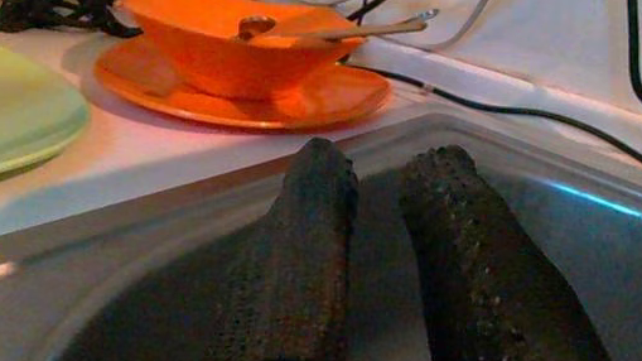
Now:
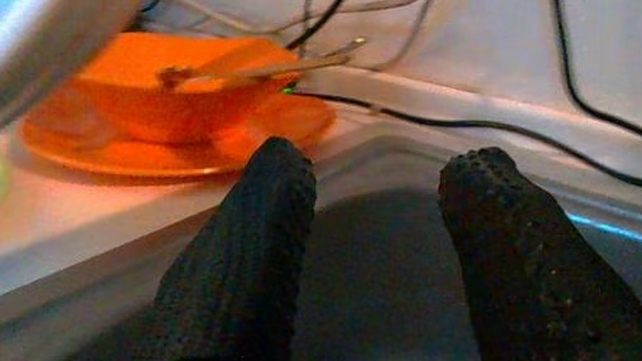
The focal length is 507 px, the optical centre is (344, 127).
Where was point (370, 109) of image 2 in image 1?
[421, 88]
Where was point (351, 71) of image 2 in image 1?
[404, 49]
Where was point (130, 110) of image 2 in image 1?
[199, 60]
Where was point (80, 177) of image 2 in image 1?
[148, 119]
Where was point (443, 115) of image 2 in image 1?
[493, 100]
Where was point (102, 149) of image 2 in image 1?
[168, 96]
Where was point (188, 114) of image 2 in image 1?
[254, 69]
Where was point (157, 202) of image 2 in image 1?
[220, 149]
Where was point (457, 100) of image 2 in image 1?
[509, 87]
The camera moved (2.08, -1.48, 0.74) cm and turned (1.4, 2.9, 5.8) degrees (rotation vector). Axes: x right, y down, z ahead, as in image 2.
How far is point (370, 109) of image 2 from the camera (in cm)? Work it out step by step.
In image 1: (421, 88)
Lens distortion: small
Without the rotation = (421, 88) rotated by (-1.4, -2.9, -5.8) degrees = (391, 94)
Parallax in x = 391 − 370 = 21 px
Pixels from centre = 391 − 344 = 47 px
Depth = (focal length × move right − pixels from centre × move ahead) ÷ parallax = (507 × 2.08 − 47 × 0.74) ÷ 21 = (1054.56 − 34.78) ÷ 21 = 1019.78 ÷ 21 = 48.6 cm
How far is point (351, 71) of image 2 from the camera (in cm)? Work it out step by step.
In image 1: (404, 49)
Lens distortion: small
Without the rotation = (404, 49) rotated by (-1.4, -2.9, -5.8) degrees = (371, 58)
Parallax in x = 371 − 351 = 20 px
Pixels from centre = 371 − 344 = 27 px
Depth = (focal length × move right − pixels from centre × move ahead) ÷ parallax = (507 × 2.08 − 27 × 0.74) ÷ 20 = (1054.56 − 19.98) ÷ 20 = 1034.58 ÷ 20 = 51.7 cm
